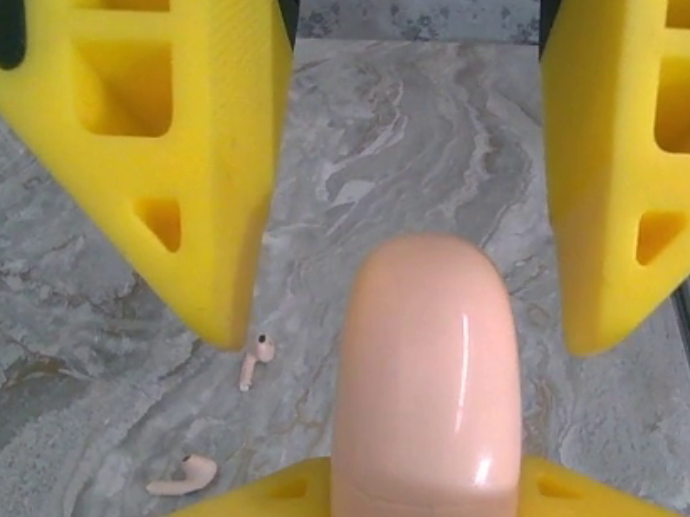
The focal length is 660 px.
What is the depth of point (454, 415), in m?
0.063
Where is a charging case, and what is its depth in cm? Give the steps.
Location: (423, 383)
Opposite edges: (332, 429), (521, 443)
Apparent size = √((521 − 332)² + (443 − 429)²) = 190 px
Actual size ≈ 1.9 cm
Depth = focal length × actual size ÷ apparent size = 660 × 1.9 ÷ 190 = 6.6 cm
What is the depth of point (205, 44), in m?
0.068
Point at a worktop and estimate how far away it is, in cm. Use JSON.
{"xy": [32, 266], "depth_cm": 41.4}
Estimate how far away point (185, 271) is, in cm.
7.1
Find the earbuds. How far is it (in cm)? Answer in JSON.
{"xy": [200, 472], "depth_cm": 31.3}
